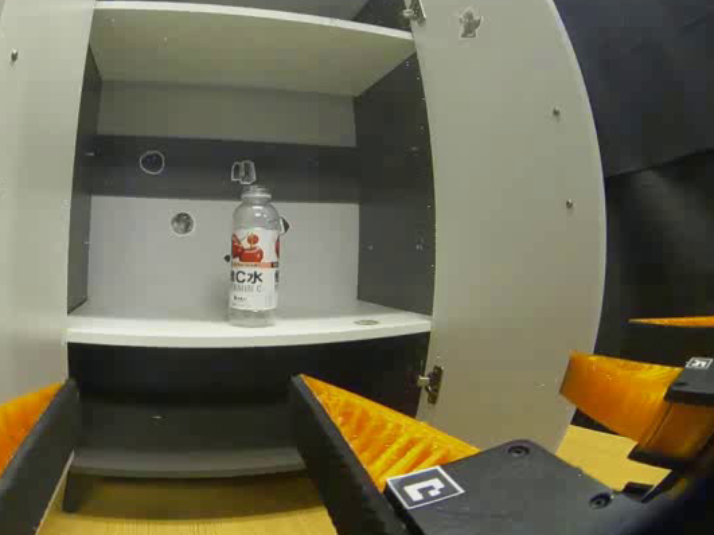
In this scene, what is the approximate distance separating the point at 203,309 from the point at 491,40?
62.4 cm

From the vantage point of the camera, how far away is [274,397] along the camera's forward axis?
2.477 feet

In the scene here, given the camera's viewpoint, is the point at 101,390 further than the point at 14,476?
Yes

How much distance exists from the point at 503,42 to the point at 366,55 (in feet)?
0.86

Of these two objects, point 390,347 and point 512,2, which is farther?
point 390,347

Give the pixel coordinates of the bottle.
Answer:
(256, 258)

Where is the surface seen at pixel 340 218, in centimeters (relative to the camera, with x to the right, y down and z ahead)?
(-2.9, -10.2, 79.7)

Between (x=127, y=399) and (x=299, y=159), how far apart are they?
0.57m

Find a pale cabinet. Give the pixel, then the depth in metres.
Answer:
(257, 147), 0.714 metres

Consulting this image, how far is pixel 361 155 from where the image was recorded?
0.78 meters

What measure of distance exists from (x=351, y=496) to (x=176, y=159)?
68.8 centimetres

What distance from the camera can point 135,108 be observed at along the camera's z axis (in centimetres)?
61.0

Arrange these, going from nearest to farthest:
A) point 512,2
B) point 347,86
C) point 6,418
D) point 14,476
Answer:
point 14,476 → point 6,418 → point 512,2 → point 347,86

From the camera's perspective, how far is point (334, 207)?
0.79 meters

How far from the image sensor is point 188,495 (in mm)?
569

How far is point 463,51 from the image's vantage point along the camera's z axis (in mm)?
476

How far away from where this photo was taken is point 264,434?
593 millimetres

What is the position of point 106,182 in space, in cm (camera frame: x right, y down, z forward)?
(-40.5, -15.4, 60.1)

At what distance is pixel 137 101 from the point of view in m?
0.61
